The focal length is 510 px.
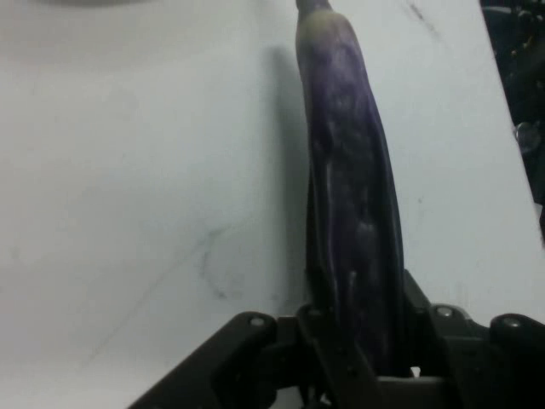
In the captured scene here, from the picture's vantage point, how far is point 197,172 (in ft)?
0.769

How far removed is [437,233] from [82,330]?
0.163m

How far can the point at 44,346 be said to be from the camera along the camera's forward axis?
216 mm

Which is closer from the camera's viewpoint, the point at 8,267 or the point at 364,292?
the point at 364,292

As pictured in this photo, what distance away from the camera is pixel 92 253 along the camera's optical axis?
224mm

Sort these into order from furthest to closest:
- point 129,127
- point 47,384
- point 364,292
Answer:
1. point 129,127
2. point 47,384
3. point 364,292

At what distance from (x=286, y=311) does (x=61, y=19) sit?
0.169 meters

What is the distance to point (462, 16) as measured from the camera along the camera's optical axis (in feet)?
0.856

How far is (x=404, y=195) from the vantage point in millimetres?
242

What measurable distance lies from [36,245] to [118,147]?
0.180ft

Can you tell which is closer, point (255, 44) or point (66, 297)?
point (66, 297)

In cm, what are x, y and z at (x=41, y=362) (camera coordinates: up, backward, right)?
(-6.6, -21.5, -9.6)

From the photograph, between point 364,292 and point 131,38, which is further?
point 131,38

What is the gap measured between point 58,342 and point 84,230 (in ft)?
0.156

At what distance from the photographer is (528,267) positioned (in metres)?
0.243

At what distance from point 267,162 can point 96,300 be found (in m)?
0.096

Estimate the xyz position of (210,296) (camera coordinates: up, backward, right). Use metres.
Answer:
(-0.041, -0.227, -0.027)

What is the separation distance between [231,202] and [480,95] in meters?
0.133

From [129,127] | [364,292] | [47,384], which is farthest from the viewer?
[129,127]

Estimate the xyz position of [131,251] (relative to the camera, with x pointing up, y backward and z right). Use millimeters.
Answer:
(-21, -226, -62)

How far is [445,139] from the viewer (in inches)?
9.80

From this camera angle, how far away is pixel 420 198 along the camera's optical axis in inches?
9.58

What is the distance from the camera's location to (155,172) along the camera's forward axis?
23.3cm
